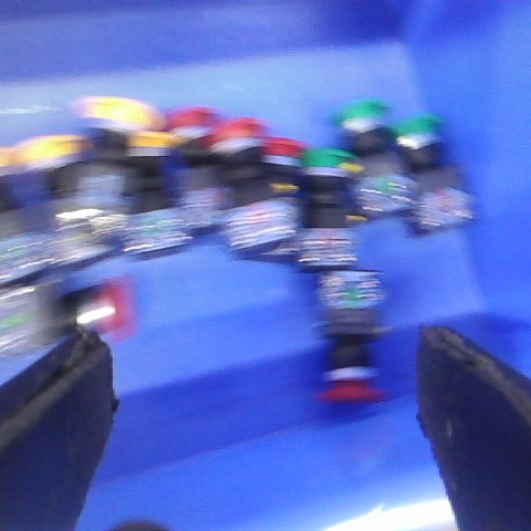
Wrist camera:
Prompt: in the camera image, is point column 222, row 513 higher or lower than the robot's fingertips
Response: In the camera image, point column 222, row 513 appears lower than the robot's fingertips.

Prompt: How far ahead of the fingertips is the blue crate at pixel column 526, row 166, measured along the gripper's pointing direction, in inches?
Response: About 8.1 in, forward only.

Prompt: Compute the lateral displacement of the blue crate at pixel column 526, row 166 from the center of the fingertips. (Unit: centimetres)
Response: My estimate is 15.3 cm right.

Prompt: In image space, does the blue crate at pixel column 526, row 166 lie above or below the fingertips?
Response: The blue crate at pixel column 526, row 166 appears above the fingertips in the frame.

